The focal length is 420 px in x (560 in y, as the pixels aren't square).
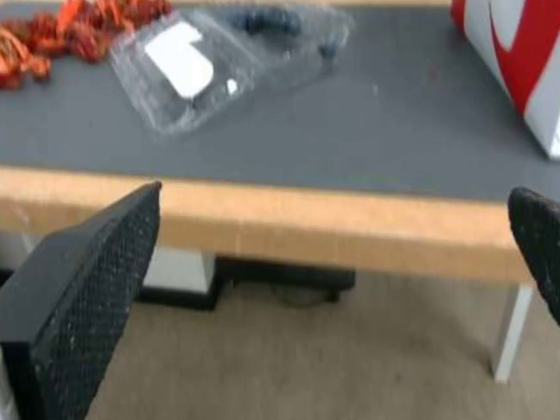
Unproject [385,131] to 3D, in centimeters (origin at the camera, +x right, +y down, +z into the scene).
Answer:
(8.4, -4.7, 33.0)

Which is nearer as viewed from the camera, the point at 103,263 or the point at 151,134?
the point at 103,263

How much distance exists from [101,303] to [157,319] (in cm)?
125.7

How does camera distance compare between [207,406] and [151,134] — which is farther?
[207,406]

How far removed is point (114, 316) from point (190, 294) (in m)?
1.222

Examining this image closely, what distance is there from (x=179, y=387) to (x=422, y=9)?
90.7 cm

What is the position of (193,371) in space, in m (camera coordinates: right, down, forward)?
(-0.231, 0.322, 1.153)

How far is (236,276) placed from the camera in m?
1.348

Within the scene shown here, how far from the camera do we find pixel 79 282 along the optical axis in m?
0.085

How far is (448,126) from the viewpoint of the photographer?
0.329 meters

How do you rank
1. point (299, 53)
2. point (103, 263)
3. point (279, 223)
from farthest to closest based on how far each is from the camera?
1. point (299, 53)
2. point (279, 223)
3. point (103, 263)

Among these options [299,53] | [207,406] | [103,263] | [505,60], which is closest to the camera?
[103,263]

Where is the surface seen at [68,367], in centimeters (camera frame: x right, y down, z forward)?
(-3.9, 2.2, 8.1)

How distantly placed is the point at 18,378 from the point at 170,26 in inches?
17.12

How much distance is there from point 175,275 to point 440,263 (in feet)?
3.673

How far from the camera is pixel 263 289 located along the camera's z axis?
1.342m

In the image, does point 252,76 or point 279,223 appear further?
point 252,76

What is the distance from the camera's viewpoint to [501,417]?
102.0 cm

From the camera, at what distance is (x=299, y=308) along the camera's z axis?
128.3 cm

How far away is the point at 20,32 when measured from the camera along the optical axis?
0.485m

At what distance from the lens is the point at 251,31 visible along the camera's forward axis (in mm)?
496

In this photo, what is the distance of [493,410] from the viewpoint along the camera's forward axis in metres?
1.034

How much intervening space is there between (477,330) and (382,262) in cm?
110.7
